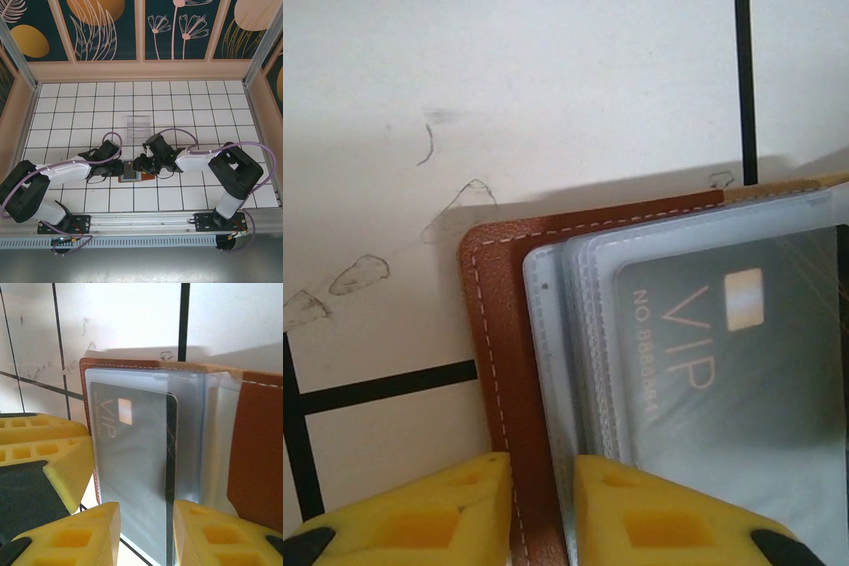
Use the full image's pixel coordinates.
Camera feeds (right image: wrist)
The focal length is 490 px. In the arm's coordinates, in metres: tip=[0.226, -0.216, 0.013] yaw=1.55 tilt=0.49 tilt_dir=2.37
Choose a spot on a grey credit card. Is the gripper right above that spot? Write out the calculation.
Grey credit card: pixel (748, 408)
Where the gripper would land: (542, 477)
Gap right in the image ≈ 0.039 m
Gap up in the image ≈ 0.013 m
Image right, in the arm's axes = (cos(yaw), sin(yaw)) = (cos(1.55), sin(1.55)) = (0.021, 1.000)
Image up, in the arm's axes = (-sin(yaw), cos(yaw)) = (-1.000, 0.021)
Move = gap right * image right + gap up * image up = 0.039 * (0.021, 1.000) + 0.013 * (-1.000, 0.021) = (-0.012, 0.039) m
New position = tip + move = (0.226, -0.216) + (-0.012, 0.039) = (0.214, -0.177) m
Distance to move = sqrt((-0.012)^2 + 0.039^2) = 0.041 m
Lined up (within 0.02 m)? 0.041 >= 0.02, so no
